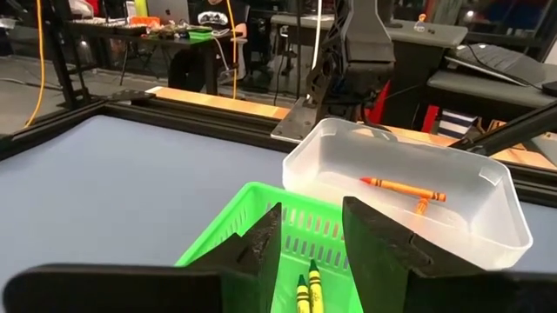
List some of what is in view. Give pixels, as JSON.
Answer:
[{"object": "clear tray", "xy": [487, 204]}, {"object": "green tray", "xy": [228, 228]}]

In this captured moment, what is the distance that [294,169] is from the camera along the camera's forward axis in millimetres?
264

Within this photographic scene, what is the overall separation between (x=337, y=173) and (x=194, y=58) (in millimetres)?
1844

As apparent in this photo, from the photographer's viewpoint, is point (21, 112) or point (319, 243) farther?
point (21, 112)

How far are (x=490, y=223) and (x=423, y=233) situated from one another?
95 millimetres

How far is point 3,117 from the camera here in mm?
2147

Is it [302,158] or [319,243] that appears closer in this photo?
[319,243]

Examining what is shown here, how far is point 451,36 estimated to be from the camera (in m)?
0.651

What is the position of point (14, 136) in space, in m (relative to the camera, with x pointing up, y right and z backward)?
(0.028, -0.320, -0.335)

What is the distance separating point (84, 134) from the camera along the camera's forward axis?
1.272 ft

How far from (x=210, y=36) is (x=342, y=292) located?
1831mm

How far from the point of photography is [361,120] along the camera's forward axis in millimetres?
395

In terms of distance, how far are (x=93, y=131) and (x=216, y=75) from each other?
1659 mm

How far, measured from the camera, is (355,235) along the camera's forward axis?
90mm

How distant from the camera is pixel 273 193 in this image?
22.3 centimetres

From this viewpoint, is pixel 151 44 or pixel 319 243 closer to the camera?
pixel 319 243

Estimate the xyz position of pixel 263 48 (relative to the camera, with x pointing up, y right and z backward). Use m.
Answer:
(1.266, -0.202, -3.202)

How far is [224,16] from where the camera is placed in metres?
2.228
